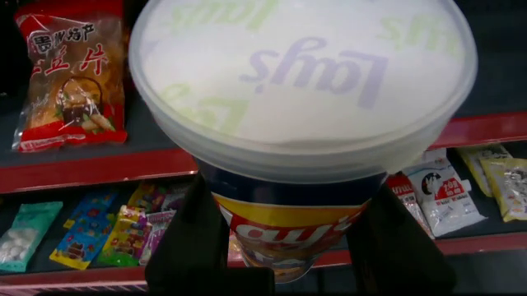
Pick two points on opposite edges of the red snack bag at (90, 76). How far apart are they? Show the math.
True size: about 14.6 cm
Endpoints: (30, 76), (123, 76)
Size in the image = 123 - 30 = 93 px
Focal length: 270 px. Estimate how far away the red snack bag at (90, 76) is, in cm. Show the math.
Depth = focal length * true size / size in the image = 270 * 14.6 / 93 = 42.4 cm
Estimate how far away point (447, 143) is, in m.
0.352
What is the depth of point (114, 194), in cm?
83.0
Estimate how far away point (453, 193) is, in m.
0.688
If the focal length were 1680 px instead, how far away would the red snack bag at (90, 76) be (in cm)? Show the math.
Depth = focal length * true size / size in the image = 1680 * 14.6 / 93 = 263.7 cm
